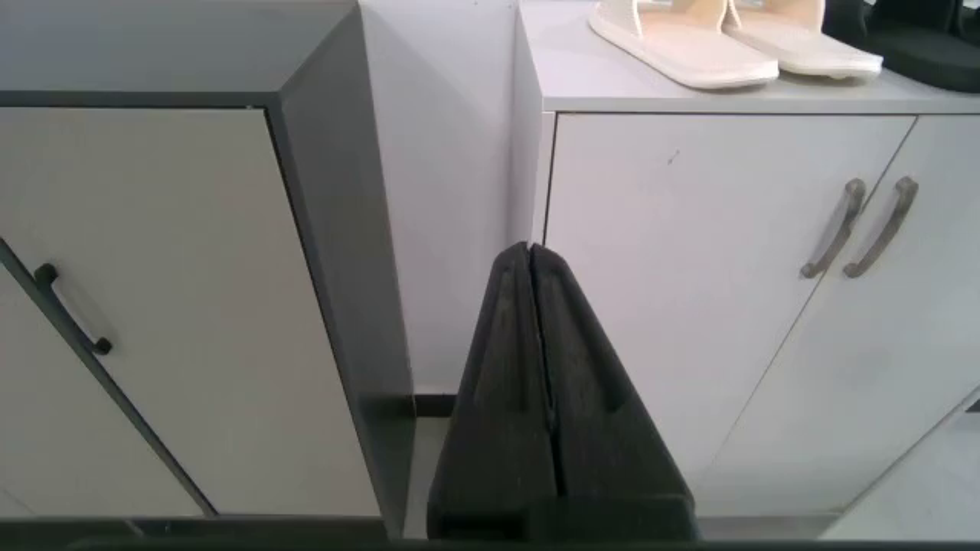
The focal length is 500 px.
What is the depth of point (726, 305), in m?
0.380
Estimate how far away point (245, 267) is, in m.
0.350
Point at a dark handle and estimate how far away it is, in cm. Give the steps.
Location: (907, 185)
Edges: (853, 278), (914, 180)
Apparent size = √((914 − 853)² + (278 − 180)²) = 115 px
True size ≈ 7.6 cm
Distance from the camera = focal length × true size ÷ apparent size = 500 × 7.6 ÷ 115 = 33.0 cm
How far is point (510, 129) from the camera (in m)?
0.526
